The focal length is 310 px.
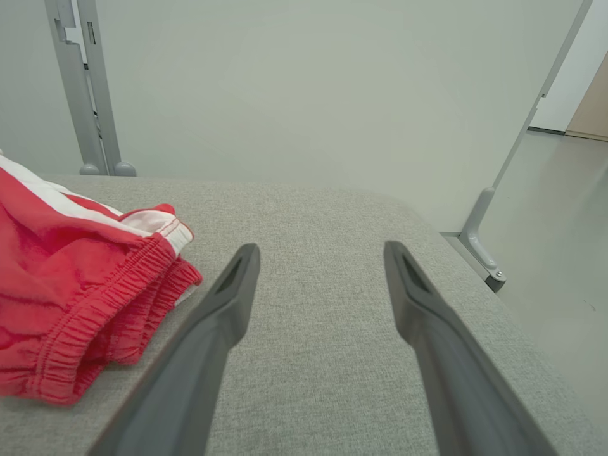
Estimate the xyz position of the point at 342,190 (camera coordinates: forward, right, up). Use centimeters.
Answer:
(44.4, 5.6, 5.2)

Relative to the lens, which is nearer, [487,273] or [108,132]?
[108,132]

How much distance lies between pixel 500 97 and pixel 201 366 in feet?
2.908

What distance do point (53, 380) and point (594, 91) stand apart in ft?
14.231

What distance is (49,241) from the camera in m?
0.190

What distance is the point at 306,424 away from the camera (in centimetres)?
17.5

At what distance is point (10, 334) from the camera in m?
0.148

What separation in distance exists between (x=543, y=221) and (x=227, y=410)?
1519mm

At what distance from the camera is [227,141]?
686 millimetres

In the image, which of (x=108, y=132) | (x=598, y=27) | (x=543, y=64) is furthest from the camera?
(x=598, y=27)

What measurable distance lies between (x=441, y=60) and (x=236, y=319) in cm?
76.0

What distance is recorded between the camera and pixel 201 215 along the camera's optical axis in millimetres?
324

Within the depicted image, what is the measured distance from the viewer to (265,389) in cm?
18.7

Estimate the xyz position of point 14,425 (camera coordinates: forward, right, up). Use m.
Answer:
(0.150, -0.143, -0.098)

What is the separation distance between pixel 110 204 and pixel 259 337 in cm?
21.3

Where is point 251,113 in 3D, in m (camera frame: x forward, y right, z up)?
(0.661, -0.110, 0.241)

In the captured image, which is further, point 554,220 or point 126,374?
point 554,220

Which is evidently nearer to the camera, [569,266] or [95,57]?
[95,57]

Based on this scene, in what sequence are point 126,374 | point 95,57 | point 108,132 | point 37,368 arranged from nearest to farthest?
point 37,368, point 126,374, point 95,57, point 108,132

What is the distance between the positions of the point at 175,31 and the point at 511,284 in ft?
3.446

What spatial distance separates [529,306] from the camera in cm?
83.5

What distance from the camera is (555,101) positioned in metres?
2.968

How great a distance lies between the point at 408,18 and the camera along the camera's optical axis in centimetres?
60.3
